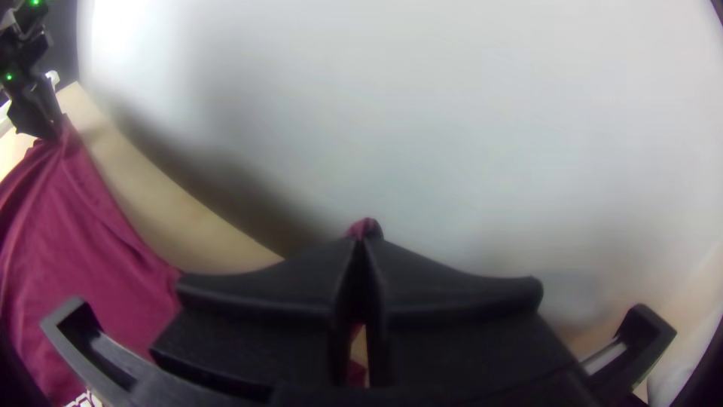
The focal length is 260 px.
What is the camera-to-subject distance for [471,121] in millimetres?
207

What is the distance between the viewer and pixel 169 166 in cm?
42.5

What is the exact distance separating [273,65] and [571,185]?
32.9cm

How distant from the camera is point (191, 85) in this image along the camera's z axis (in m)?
0.298

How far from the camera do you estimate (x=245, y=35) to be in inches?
9.19

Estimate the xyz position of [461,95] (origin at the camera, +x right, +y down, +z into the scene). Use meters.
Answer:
(0.083, -0.065, 0.199)

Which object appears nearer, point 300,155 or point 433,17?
point 433,17

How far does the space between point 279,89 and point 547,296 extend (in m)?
0.453

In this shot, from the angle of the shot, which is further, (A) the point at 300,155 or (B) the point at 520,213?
(A) the point at 300,155

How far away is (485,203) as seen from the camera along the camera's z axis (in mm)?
242

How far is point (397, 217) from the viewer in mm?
287

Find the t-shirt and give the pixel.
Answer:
(364, 227)

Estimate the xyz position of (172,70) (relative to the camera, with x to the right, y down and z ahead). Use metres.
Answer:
(-0.296, -0.160, 0.299)

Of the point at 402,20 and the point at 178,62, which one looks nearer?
the point at 402,20

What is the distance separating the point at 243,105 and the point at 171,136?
22.5 cm

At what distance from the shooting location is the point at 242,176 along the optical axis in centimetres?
34.5

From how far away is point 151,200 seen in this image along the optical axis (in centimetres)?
20.4

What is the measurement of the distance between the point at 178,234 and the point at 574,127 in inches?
14.78
